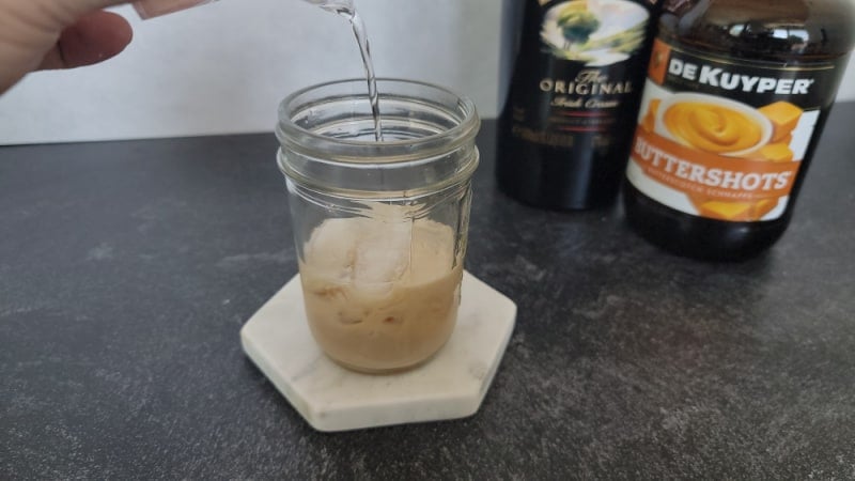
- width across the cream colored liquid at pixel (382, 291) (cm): 5.8
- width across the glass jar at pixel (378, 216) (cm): 6.6
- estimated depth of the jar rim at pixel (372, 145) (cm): 25.8
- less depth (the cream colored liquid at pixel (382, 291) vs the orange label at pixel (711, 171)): cream colored liquid
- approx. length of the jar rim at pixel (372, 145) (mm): 68
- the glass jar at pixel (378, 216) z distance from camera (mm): 290
